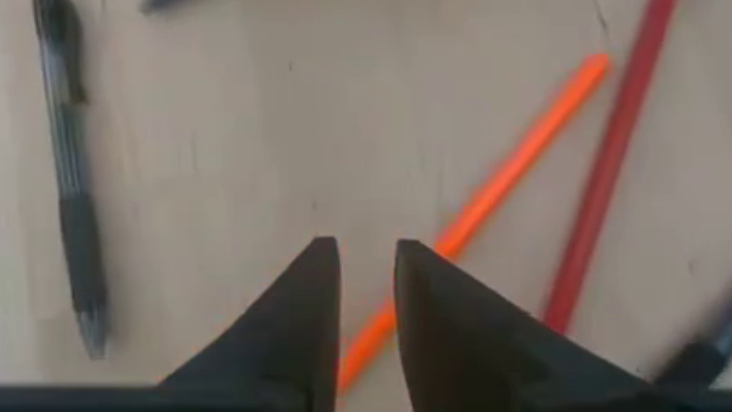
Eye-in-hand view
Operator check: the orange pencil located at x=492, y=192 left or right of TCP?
Right
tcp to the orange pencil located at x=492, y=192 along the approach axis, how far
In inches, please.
~2.7 in
